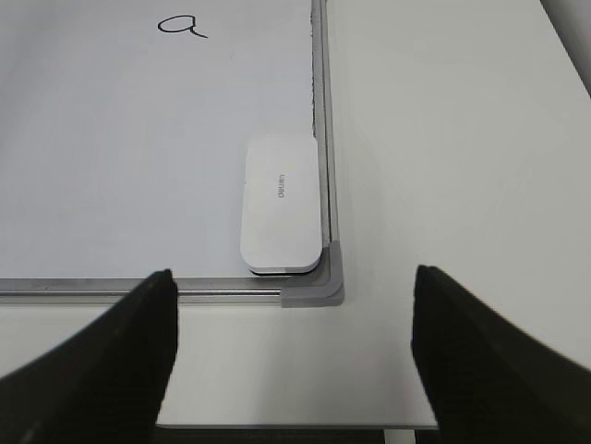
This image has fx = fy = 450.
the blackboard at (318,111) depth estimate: 0.446 metres
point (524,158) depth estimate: 0.409 metres
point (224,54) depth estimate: 0.503 metres
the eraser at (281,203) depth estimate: 0.347 metres
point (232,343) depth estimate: 0.323 metres
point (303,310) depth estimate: 0.335 metres
